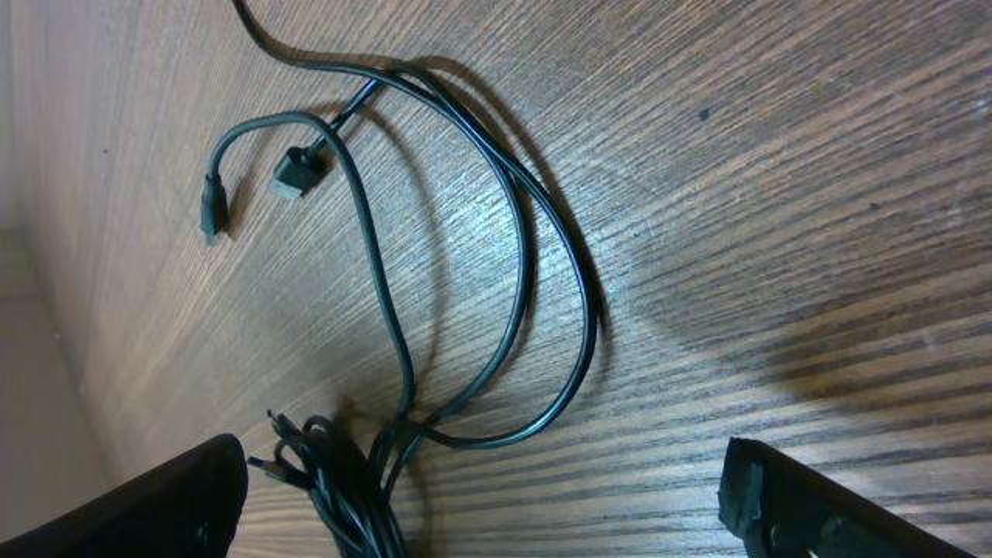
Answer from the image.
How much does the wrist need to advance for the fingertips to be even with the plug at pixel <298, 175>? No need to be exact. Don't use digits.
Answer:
Thirteen centimetres
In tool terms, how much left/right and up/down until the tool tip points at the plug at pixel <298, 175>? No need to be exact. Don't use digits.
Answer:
Left: eight centimetres, up: two centimetres
